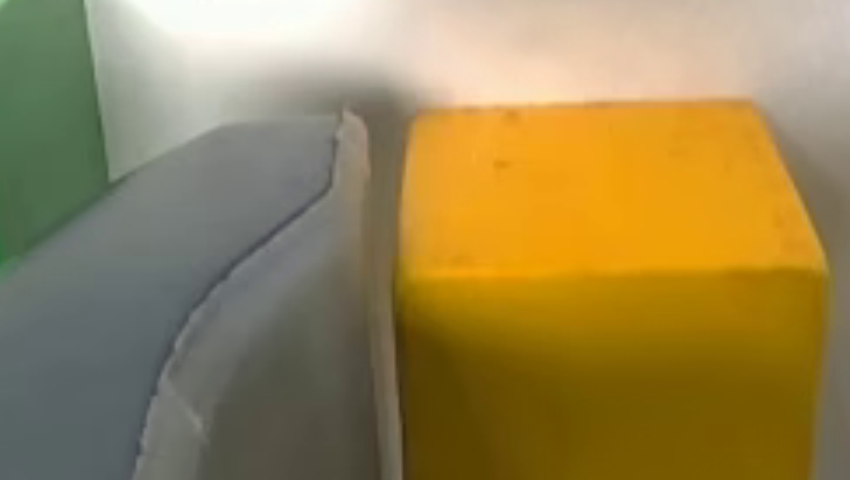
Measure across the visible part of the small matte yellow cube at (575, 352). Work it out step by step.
Real size ≈ 3.9 cm
Opposite edges: (393, 352), (823, 352)
Size in the image = 823 − 393 = 430 px
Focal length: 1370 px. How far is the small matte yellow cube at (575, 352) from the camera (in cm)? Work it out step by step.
Distance from the camera = focal length × real size / size in the image = 1370 × 3.9 / 430 = 12.4 cm
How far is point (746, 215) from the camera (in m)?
0.130
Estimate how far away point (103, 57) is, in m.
0.161
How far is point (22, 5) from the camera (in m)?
0.138
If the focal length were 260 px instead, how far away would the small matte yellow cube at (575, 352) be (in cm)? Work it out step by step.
Distance from the camera = focal length × real size / size in the image = 260 × 3.9 / 430 = 2.4 cm
